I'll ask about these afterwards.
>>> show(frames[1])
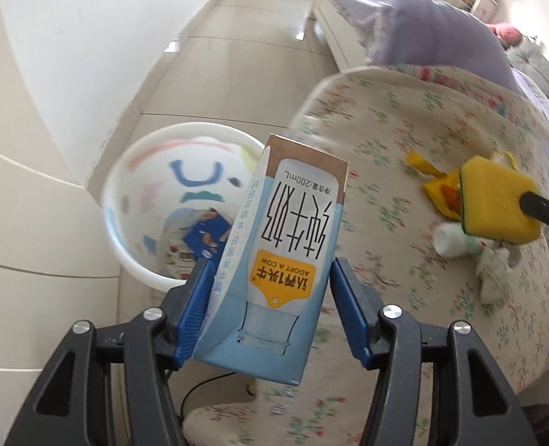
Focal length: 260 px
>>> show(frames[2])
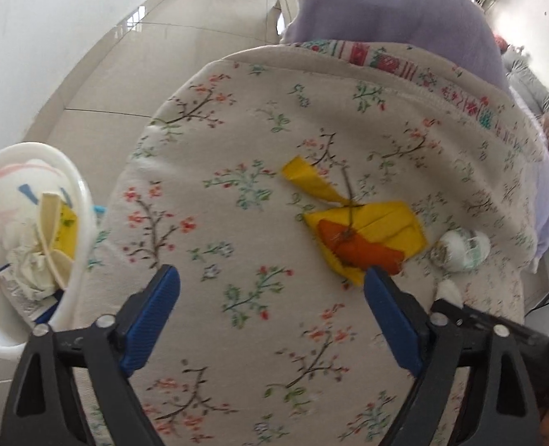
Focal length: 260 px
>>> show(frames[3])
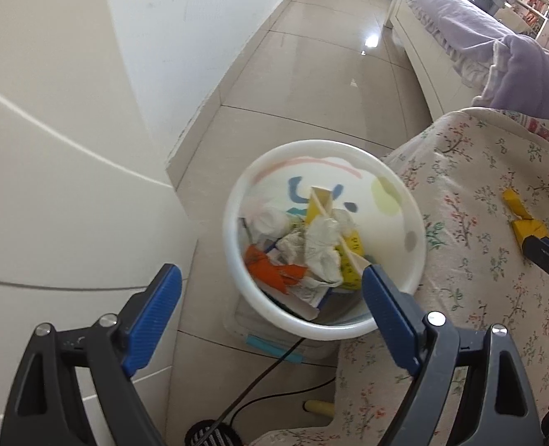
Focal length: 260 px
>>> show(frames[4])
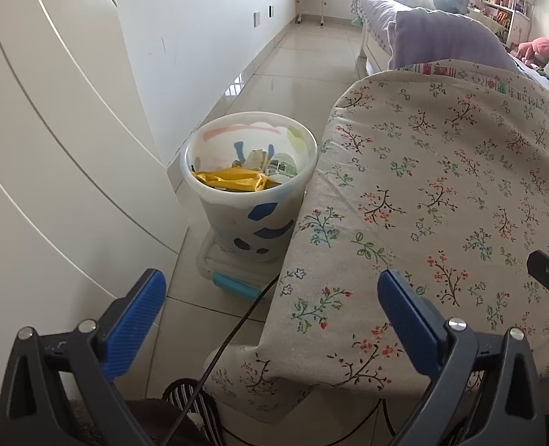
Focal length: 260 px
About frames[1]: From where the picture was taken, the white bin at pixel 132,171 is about 24.7 cm away.
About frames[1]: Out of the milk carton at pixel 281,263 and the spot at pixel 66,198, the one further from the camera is the spot at pixel 66,198.
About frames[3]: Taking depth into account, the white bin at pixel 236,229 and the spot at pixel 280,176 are 9.2 cm apart.
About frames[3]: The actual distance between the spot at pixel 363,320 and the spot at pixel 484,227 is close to 18.4 cm.
